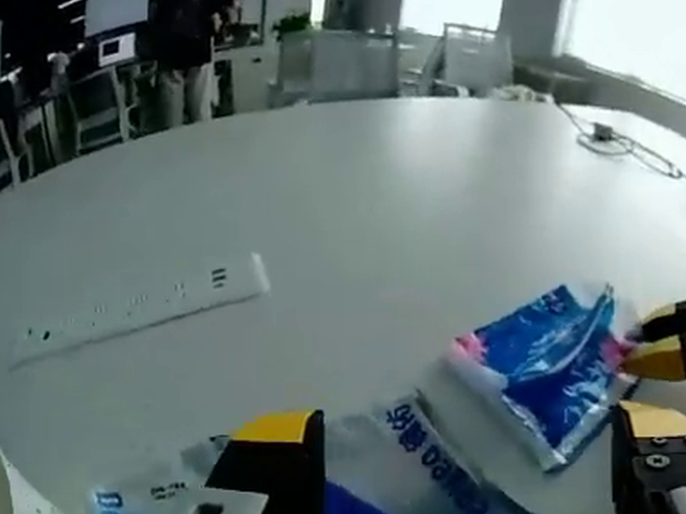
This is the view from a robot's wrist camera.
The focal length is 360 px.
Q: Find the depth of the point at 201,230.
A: 37.1 centimeters or so.
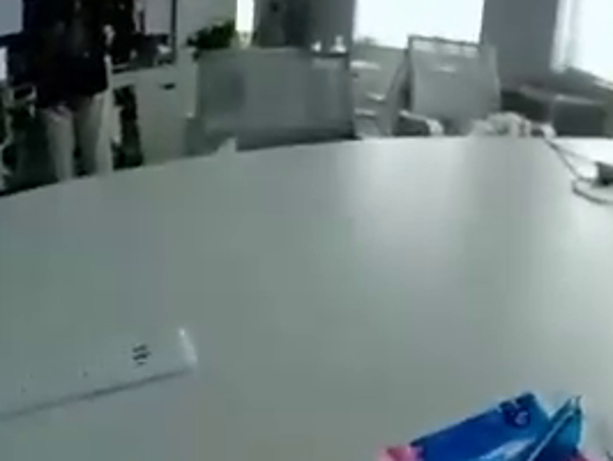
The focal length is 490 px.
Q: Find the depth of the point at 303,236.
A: 56.4 centimeters or so.
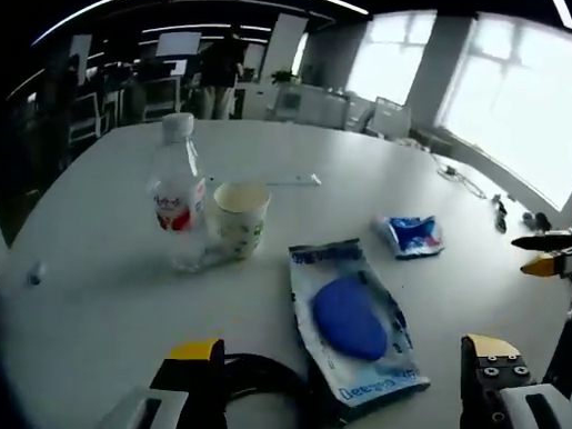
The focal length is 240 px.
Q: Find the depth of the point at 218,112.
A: 246.1 centimeters or so.
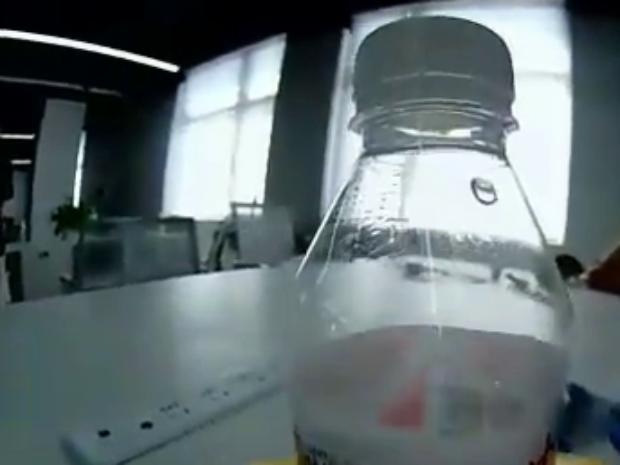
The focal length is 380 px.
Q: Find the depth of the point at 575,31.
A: 180.6 centimeters or so.
